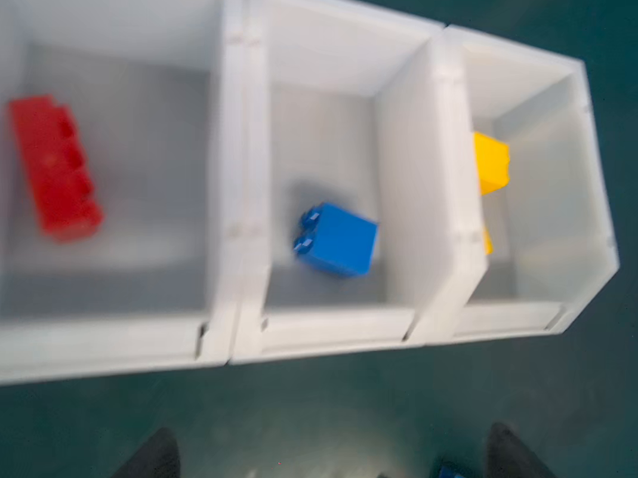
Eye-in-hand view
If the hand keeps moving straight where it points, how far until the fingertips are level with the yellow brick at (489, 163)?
Around 20.7cm.
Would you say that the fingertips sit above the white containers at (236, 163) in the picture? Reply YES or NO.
NO.
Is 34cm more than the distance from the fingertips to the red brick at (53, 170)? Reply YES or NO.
YES.
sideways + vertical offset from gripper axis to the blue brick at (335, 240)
Right: 0.1cm and down: 4.3cm.
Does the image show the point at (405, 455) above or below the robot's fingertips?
Below.
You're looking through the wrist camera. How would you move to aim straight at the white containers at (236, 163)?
Left: 4.3cm and up: 1.6cm.
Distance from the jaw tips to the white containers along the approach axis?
Around 10.2cm.
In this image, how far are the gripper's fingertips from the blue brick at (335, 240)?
Around 14.0cm.
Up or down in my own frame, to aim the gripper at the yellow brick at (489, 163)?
Down.
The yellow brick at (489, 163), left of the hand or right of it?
Right.
